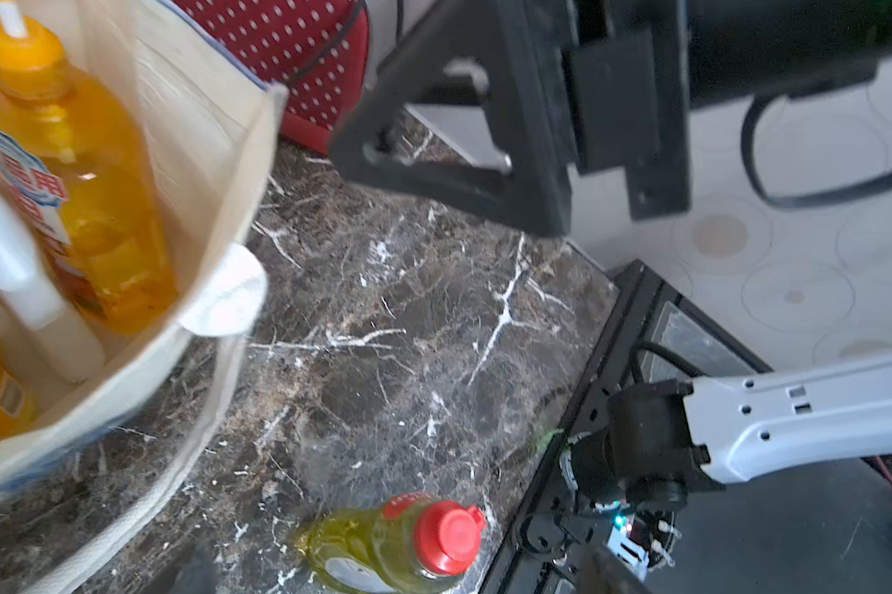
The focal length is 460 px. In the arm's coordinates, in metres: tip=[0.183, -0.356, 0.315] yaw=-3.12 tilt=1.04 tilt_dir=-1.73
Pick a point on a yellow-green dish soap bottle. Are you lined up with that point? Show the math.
Yellow-green dish soap bottle: at (406, 547)
Where the gripper would land if it went straight down: (280, 593)
Offset right in the picture ≈ 0.045 m
Offset up in the picture ≈ 0.016 m
Picture right, in the arm's axes = (cos(yaw), sin(yaw)) = (cos(-3.12), sin(-3.12)) = (-1.000, -0.022)
Picture up, in the arm's axes = (-sin(yaw), cos(yaw)) = (0.022, -1.000)
Move = offset right · picture right + offset up · picture up = 0.045 · (-1.000, -0.022) + 0.016 · (0.022, -1.000) = (-0.045, -0.017) m
Target = tip + move = (0.183, -0.356) + (-0.045, -0.017) = (0.138, -0.373) m
Length of the move = √((-0.045)² + (-0.017)²) = 0.048 m
Lined up (within 0.02 m)? 0.048 ≥ 0.02, so no
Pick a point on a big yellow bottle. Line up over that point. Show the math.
Big yellow bottle: at (59, 136)
Where the gripper would land if it went straight down: (280, 593)
Offset right in the picture ≈ -0.156 m
Offset up in the picture ≈ 0.197 m
Picture right, in the arm's axes = (cos(yaw), sin(yaw)) = (cos(-3.12), sin(-3.12)) = (-1.000, -0.022)
Picture up, in the arm's axes = (-sin(yaw), cos(yaw)) = (0.022, -1.000)
Move = offset right · picture right + offset up · picture up = -0.156 · (-1.000, -0.022) + 0.197 · (0.022, -1.000) = (0.160, -0.194) m
Target = tip + move = (0.183, -0.356) + (0.160, -0.194) = (0.343, -0.550) m
Length of the move = √(0.160² + (-0.194)²) = 0.251 m
Lined up before moving (within 0.02 m)? 0.251 ≥ 0.02, so no
